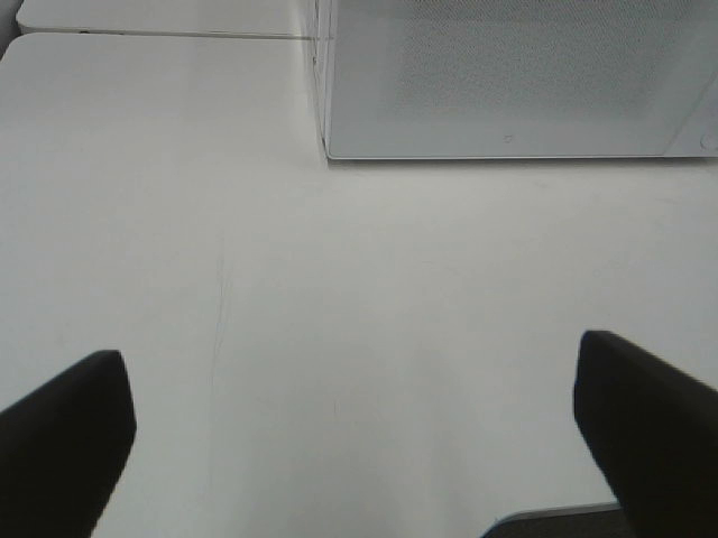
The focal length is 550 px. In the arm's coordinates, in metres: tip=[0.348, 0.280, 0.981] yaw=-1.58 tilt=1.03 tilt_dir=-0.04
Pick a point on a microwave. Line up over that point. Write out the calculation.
Microwave: pixel (422, 79)
Where the gripper would land: below the picture
Offset right in the picture ≈ 0.070 m
Offset up in the picture ≈ 0.355 m
Picture right, in the arm's axes = (cos(yaw), sin(yaw)) = (cos(-1.58), sin(-1.58)) = (-0.009, -1.000)
Picture up, in the arm's axes = (-sin(yaw), cos(yaw)) = (1.000, -0.009)
Move = offset right · picture right + offset up · picture up = 0.070 · (-0.009, -1.000) + 0.355 · (1.000, -0.009) = (0.354, -0.073) m
New position = tip + move = (0.348, 0.280) + (0.354, -0.073) = (0.702, 0.207) m
Length of the move = √(0.354² + (-0.073)²) = 0.361 m
Lined up before the move (within 0.02 m)? 0.361 ≥ 0.02, so no
